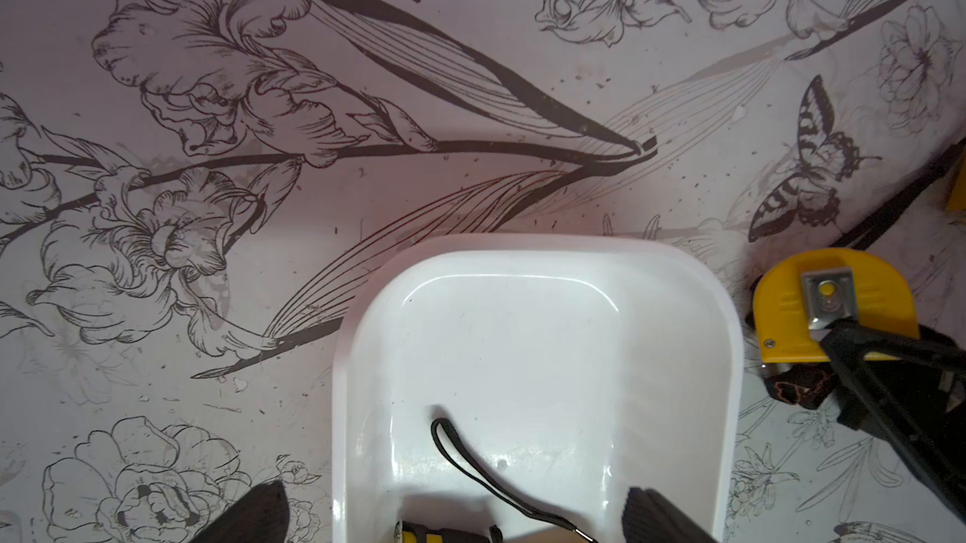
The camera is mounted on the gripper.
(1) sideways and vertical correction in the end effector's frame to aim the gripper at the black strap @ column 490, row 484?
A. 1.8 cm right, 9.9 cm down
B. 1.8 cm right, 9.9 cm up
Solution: A
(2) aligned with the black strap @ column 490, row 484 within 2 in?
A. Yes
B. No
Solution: B
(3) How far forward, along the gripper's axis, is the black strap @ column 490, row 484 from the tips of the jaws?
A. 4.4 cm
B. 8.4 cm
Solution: B
